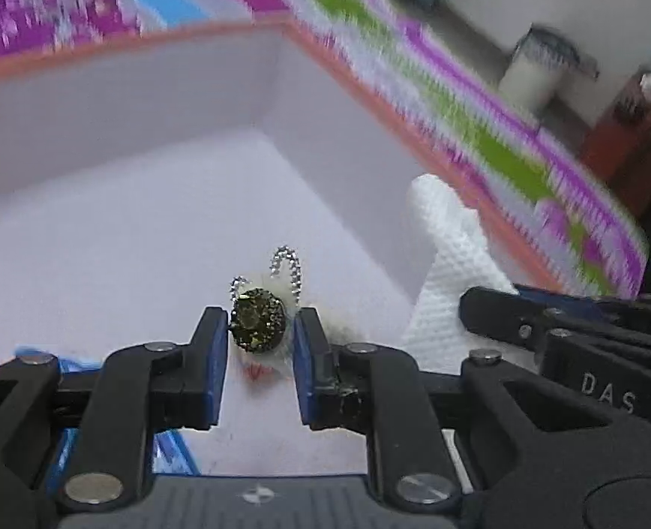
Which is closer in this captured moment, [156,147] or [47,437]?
[47,437]

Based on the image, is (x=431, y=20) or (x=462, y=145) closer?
(x=462, y=145)

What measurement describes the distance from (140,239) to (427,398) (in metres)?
0.33

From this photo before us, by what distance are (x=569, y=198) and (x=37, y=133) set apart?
1.847 ft

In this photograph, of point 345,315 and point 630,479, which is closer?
point 630,479

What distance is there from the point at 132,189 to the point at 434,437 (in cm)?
37.5

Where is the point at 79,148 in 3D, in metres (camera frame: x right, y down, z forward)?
(-0.177, -0.081, 0.372)

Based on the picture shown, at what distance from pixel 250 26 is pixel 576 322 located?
13.03 inches

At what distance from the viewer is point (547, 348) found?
6.30 inches

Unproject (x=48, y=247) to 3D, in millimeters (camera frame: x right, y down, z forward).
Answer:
(-188, -8, 351)

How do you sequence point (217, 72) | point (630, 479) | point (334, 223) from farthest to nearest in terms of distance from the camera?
point (334, 223)
point (217, 72)
point (630, 479)

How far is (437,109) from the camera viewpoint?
626 mm

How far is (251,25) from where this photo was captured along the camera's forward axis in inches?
15.56

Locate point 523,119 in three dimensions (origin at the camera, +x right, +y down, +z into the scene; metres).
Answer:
(0.268, -0.184, 0.699)

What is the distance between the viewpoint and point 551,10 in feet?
6.22

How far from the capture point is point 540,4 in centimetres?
191.0

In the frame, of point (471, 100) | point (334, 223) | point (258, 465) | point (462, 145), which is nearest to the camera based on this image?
point (258, 465)

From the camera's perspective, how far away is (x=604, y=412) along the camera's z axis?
0.08 metres

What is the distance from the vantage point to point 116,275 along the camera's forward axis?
35.9cm

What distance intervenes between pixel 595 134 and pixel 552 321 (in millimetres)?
1611

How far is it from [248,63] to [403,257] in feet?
0.64

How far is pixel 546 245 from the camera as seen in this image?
543 millimetres

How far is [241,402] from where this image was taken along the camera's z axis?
0.34 meters
